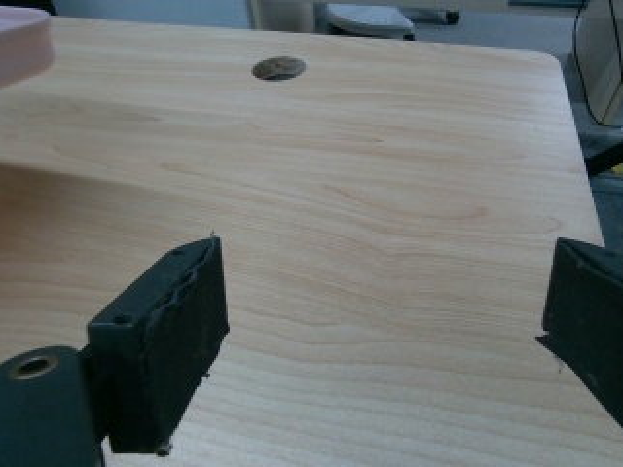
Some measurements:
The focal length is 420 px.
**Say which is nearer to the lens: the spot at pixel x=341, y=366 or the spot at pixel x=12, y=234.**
I'd say the spot at pixel x=341, y=366.

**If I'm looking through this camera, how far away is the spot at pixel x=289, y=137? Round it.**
The spot at pixel x=289, y=137 sits about 12 inches away.

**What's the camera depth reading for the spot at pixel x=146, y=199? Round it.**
Estimated at 11 inches.

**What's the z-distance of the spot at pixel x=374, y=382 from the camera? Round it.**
It's roughly 7 inches from the lens.

